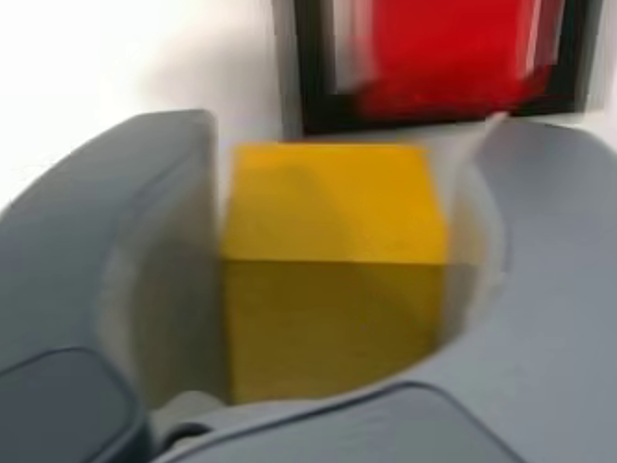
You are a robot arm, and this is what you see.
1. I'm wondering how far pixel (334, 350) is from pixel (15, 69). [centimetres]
~15 cm
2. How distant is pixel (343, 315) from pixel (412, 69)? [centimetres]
~9 cm
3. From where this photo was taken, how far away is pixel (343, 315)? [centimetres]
~13 cm
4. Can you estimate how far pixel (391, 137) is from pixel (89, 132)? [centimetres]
~10 cm
